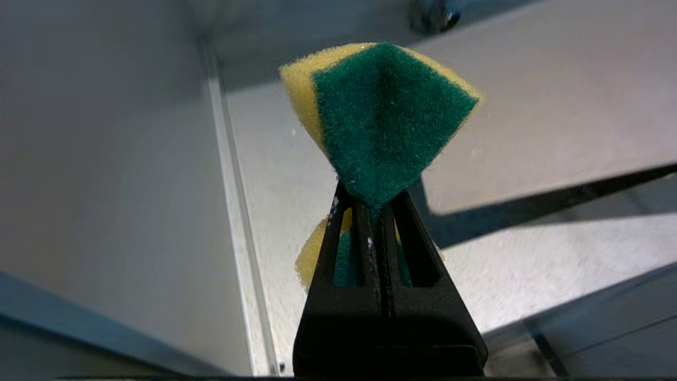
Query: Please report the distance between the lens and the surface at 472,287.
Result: 38 centimetres
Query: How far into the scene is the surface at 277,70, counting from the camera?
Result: 63 centimetres
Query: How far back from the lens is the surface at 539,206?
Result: 43 centimetres
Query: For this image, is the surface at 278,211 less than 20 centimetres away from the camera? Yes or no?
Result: No
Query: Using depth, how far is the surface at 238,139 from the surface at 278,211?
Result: 16 centimetres
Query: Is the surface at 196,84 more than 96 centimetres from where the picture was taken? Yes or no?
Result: No
